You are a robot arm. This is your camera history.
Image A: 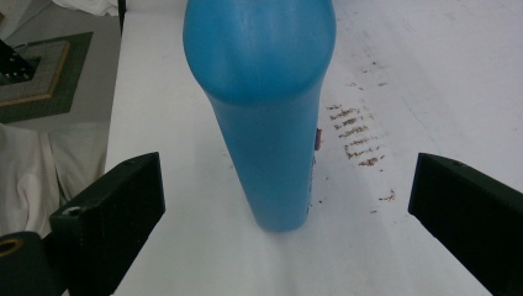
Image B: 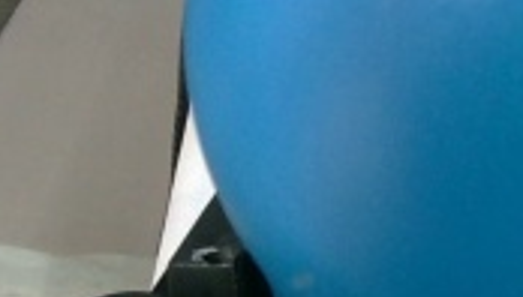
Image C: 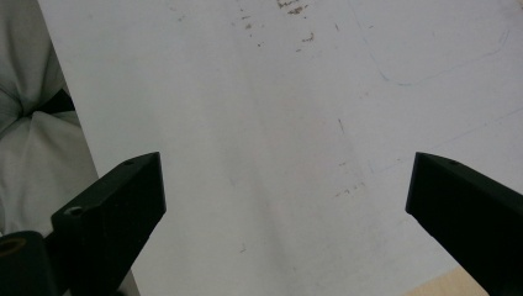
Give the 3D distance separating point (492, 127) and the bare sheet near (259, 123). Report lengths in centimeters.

25.6 centimetres

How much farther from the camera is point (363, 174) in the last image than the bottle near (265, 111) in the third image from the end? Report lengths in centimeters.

18.6 centimetres

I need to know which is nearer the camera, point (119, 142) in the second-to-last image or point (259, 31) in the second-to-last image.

point (259, 31) in the second-to-last image

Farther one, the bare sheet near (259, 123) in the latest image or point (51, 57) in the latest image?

point (51, 57) in the latest image

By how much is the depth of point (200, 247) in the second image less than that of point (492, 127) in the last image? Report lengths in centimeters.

20.7 centimetres

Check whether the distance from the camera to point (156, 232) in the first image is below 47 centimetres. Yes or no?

yes

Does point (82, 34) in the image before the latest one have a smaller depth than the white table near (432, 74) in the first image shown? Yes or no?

no

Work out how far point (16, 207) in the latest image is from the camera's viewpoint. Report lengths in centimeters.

34.4 centimetres

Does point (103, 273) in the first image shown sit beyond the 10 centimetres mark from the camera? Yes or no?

no

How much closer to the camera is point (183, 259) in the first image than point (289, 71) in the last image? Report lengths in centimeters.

6.9 centimetres

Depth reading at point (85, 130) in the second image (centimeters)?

121.5 centimetres

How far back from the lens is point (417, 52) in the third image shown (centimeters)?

29.2 centimetres

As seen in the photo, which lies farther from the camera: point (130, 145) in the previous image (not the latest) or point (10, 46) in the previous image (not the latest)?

point (10, 46) in the previous image (not the latest)

